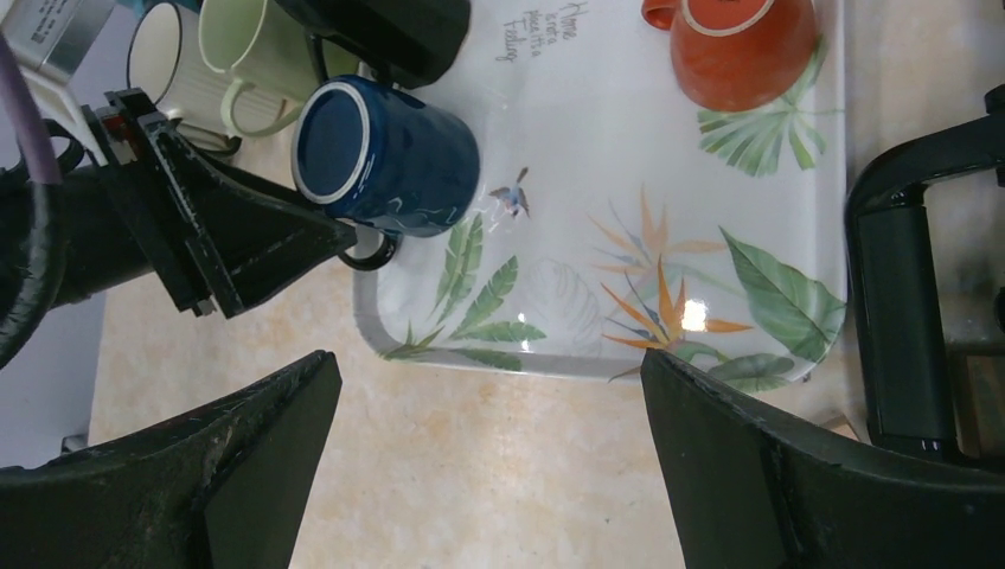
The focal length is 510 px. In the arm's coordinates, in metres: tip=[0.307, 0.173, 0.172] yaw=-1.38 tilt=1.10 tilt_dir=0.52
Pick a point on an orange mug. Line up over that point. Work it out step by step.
Orange mug: pixel (741, 53)
Spot straight below the gripper: (644, 360)
Error right in the image ≈ 0.063 m
Error up in the image ≈ 0.130 m
Image right, in the arm's axes = (cos(yaw), sin(yaw)) = (cos(-1.38), sin(-1.38)) = (0.190, -0.982)
Image up, in the arm's axes = (-sin(yaw), cos(yaw)) = (0.982, 0.190)
Move = error right × image right + error up × image up = 0.063 × (0.190, -0.982) + 0.130 × (0.982, 0.190) = (0.140, -0.037) m
Target = tip + move = (0.307, 0.173) + (0.140, -0.037) = (0.447, 0.136) m
Distance to move = √(0.140² + (-0.037)²) = 0.145 m
Lined up to begin with (within 0.02 m)? 0.145 ≥ 0.02, so no
